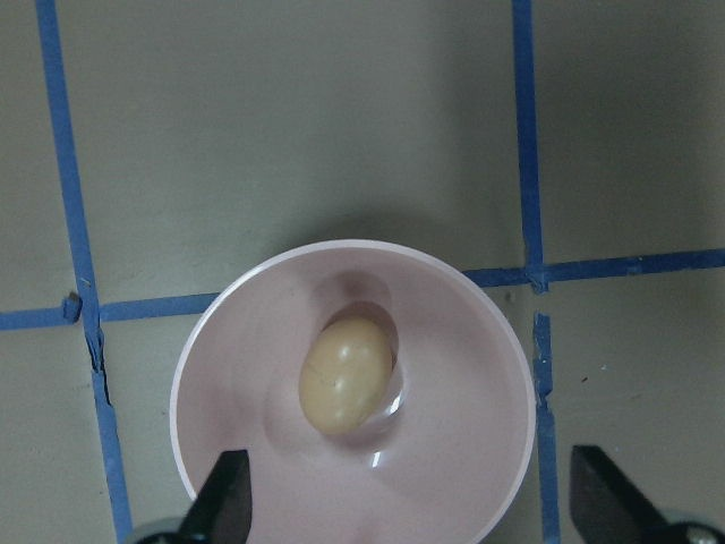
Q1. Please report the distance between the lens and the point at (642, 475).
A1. 293 millimeters

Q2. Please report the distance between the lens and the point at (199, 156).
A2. 268 millimeters

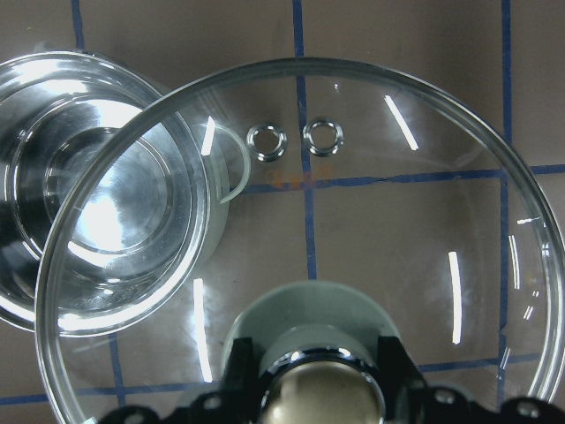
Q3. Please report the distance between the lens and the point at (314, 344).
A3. 133 millimeters

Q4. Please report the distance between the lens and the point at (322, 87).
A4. 459 millimeters

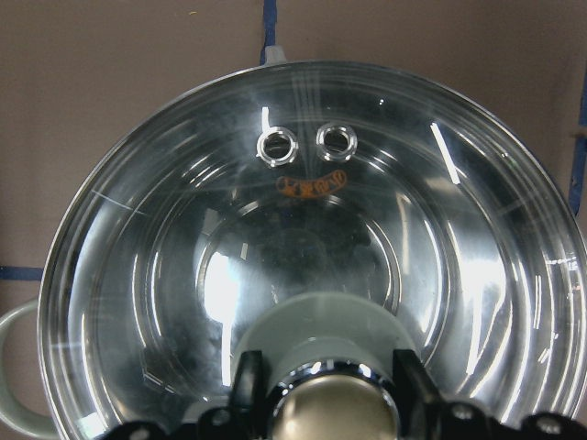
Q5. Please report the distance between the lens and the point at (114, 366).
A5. 195 millimeters

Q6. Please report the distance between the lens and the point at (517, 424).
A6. 191 millimeters

